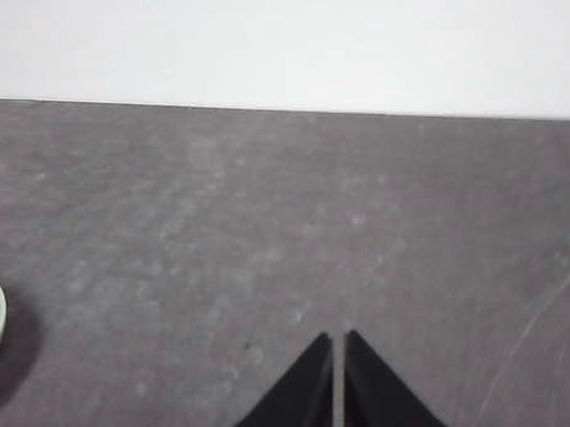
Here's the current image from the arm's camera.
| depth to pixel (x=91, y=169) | 60 cm |
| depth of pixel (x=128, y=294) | 41 cm |
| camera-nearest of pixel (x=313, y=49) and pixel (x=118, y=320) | pixel (x=118, y=320) |
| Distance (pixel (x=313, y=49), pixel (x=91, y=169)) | 29 cm |
